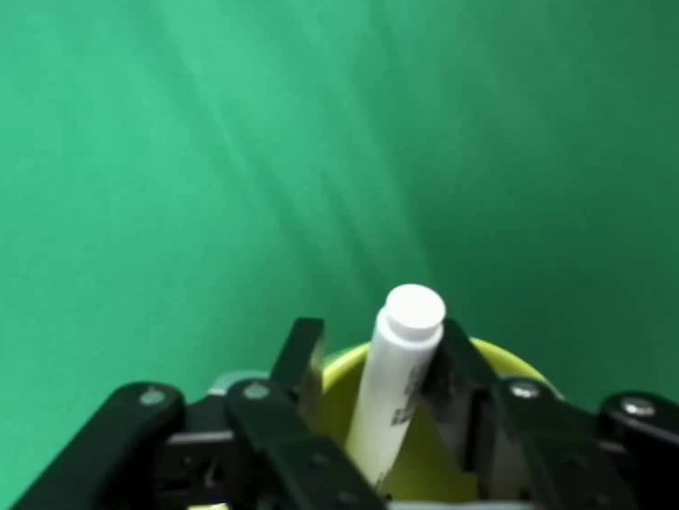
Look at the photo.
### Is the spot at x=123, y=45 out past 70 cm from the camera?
no

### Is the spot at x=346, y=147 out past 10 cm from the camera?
yes

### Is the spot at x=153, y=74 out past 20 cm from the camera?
yes

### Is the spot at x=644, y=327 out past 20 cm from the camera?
yes

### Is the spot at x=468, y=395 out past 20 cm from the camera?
no

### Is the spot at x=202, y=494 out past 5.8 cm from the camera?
yes

